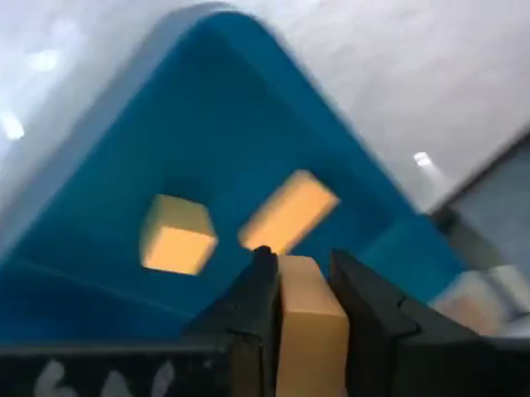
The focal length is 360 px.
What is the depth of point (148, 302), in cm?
26.6
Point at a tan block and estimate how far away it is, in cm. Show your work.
Position in the image: (315, 320)
Opposite edges: (282, 326), (348, 327)
Apparent span = sqrt((348 - 282)**2 + (327 - 326)**2) = 66 px
True span ~ 1.4 cm
Distance = focal length * true span / apparent span = 360 * 1.4 / 66 = 7.6 cm
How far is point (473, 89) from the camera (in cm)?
25.1
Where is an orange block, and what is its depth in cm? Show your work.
Position in the image: (303, 202)
Opposite edges: (254, 248), (320, 183)
Apparent span = sqrt((320 - 254)**2 + (248 - 183)**2) = 93 px
True span ~ 6.5 cm
Distance = focal length * true span / apparent span = 360 * 6.5 / 93 = 25.2 cm
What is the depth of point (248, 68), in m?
0.186
